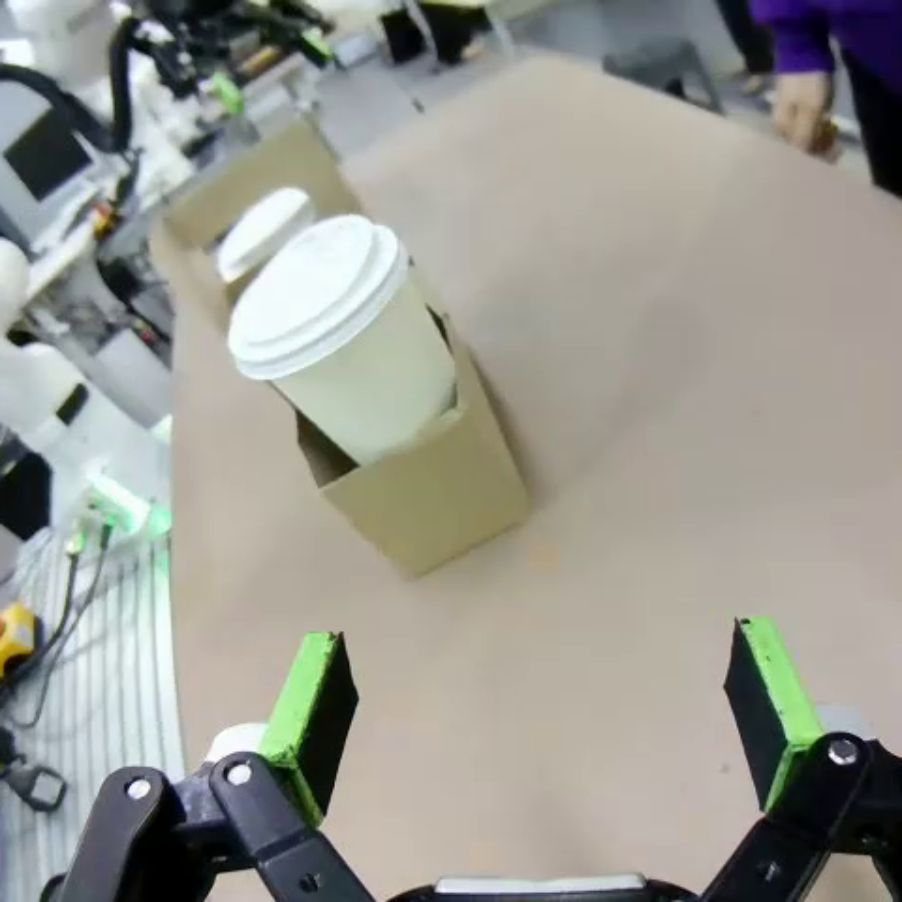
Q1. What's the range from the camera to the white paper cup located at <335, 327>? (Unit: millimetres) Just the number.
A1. 261

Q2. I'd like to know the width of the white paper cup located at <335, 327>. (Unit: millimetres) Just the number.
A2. 73

